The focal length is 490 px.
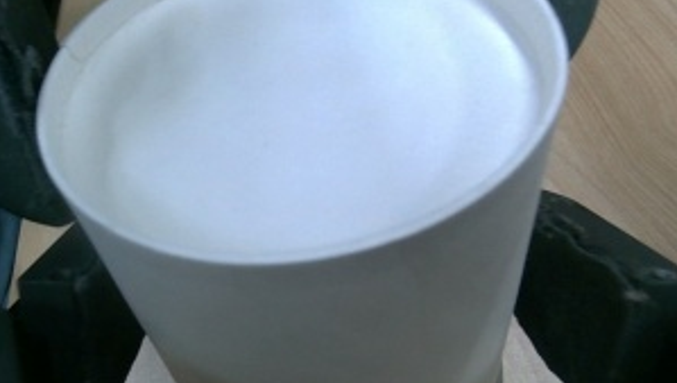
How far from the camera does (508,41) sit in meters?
0.053

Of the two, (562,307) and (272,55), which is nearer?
(272,55)

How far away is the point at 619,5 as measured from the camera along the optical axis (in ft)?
0.844

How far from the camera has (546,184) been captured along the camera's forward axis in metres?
0.204

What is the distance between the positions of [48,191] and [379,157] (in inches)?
1.56

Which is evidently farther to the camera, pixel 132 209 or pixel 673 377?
pixel 673 377

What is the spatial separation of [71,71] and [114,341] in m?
0.040

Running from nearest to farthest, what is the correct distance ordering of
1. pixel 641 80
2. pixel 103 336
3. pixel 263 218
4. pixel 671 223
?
pixel 263 218
pixel 103 336
pixel 671 223
pixel 641 80

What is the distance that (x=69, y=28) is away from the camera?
1.085ft

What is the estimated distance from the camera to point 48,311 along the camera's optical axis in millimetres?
63

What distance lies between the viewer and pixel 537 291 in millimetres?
85

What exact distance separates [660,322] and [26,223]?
0.264 m

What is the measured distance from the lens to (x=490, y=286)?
0.057 metres

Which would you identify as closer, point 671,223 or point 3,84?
point 3,84

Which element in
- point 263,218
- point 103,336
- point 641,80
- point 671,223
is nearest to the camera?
point 263,218

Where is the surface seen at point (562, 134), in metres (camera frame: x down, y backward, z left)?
(-0.024, -0.218, -0.094)

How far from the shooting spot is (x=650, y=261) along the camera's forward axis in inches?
2.81

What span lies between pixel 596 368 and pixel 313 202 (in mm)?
53

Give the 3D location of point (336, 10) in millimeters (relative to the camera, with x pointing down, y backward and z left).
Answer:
(-24, -66, 0)

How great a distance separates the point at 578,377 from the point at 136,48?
0.254 ft

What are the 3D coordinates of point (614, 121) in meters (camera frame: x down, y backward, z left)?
(-0.030, -0.218, -0.115)

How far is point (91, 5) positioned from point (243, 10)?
34.1cm

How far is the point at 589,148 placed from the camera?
0.212 meters
